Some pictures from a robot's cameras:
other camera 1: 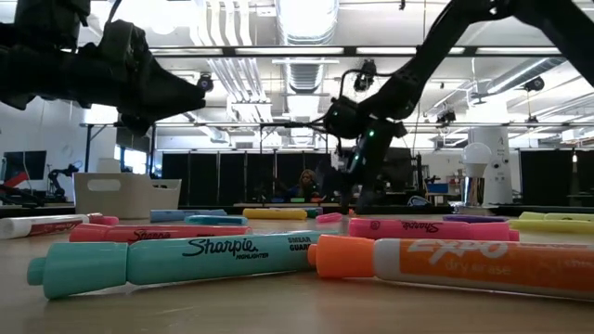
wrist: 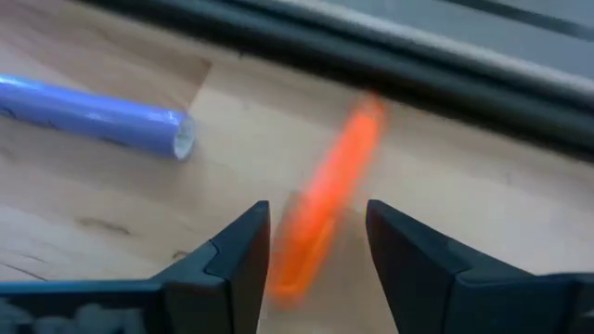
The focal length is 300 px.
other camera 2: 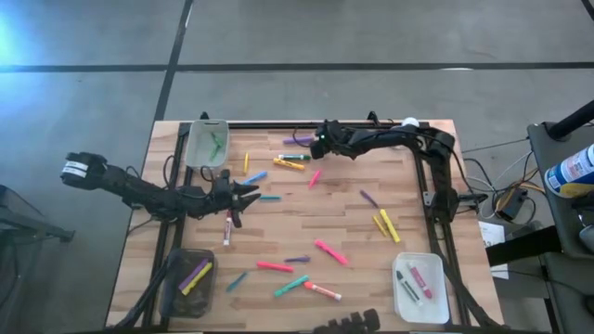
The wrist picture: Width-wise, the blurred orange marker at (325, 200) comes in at 19 millimetres.
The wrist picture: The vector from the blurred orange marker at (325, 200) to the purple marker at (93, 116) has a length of 95 millimetres.
